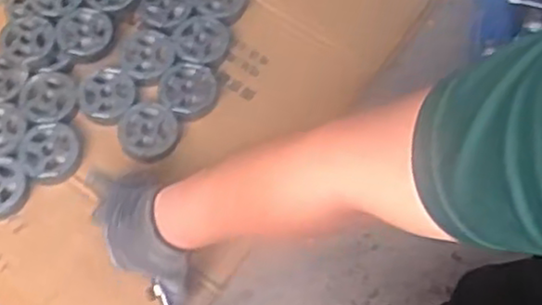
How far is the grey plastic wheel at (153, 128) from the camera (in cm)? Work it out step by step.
Endpoints: (116, 131), (182, 131)
Real size ≈ 8.7 cm
Size in pixels = 182 - 116 = 66 px
Focal length ≈ 680 px
Distance from the camera = focal length * real size / size in pixels = 680 * 8.7 / 66 = 89.6 cm
